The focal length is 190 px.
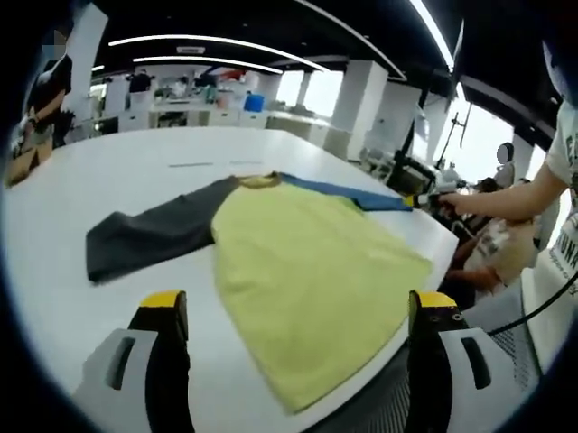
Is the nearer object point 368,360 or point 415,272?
point 368,360

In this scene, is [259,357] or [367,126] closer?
[259,357]

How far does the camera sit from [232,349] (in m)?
0.139

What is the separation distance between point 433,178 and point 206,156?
2.875ft

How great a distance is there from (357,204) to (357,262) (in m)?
0.205

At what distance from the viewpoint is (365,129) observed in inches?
158.56

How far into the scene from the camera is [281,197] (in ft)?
1.344

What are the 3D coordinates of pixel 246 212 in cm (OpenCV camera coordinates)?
(-9.0, 0.0, 33.1)

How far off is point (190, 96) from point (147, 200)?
594.7 cm

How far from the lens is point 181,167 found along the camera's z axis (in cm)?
42.9

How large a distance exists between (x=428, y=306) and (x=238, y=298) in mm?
184

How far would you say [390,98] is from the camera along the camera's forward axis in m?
3.953

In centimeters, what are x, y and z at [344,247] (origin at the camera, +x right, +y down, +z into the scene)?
(8.1, 6.0, 31.7)

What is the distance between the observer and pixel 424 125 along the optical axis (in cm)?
76.5

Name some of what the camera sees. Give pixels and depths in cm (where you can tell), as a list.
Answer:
- white table (81, 189)
- garment (298, 253): 28.0 cm

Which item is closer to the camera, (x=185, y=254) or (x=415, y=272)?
(x=185, y=254)

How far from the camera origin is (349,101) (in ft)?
12.454

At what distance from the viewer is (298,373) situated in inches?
5.23
